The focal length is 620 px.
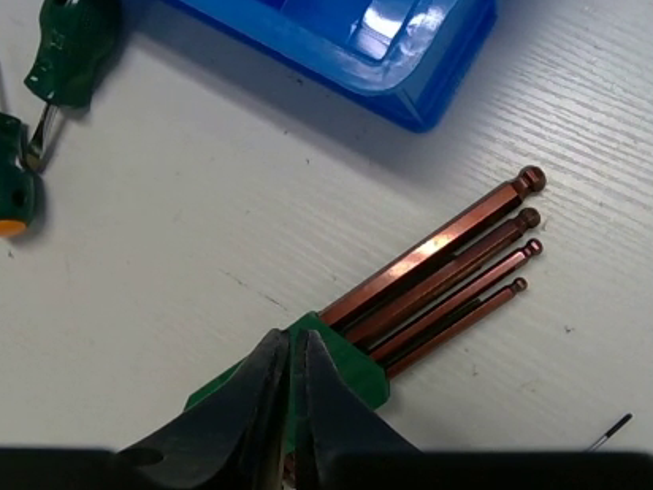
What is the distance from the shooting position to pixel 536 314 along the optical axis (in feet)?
0.800

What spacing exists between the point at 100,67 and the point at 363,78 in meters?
0.180

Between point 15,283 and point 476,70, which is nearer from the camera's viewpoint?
point 476,70

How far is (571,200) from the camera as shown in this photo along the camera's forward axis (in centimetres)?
24.1

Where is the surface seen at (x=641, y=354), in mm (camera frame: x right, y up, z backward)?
(119, -41, -232)

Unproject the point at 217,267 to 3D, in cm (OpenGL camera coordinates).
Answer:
(-5.0, -1.0, -28.6)

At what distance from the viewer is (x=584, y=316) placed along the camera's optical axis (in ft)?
0.783

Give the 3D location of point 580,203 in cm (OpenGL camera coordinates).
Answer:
(9.8, 1.6, -24.0)

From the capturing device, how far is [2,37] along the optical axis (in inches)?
12.81

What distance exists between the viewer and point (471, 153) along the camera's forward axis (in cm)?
25.3

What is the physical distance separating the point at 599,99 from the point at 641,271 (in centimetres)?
6.7

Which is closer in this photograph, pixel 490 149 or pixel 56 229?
pixel 490 149

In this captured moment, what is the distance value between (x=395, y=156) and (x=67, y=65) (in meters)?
0.157

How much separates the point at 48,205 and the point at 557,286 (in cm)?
24.6

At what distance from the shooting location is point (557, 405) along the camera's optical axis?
0.241 meters

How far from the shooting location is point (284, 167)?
27.7 cm

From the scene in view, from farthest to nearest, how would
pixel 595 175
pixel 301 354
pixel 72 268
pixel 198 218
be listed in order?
pixel 72 268 > pixel 198 218 > pixel 595 175 > pixel 301 354

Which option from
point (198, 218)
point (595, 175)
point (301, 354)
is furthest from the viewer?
point (198, 218)

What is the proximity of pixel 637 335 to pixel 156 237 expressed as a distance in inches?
8.35

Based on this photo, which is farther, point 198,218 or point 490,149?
point 198,218

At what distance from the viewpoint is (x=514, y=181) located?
240 millimetres

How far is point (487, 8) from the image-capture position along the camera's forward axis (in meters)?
0.236

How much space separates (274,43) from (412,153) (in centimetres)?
9.2
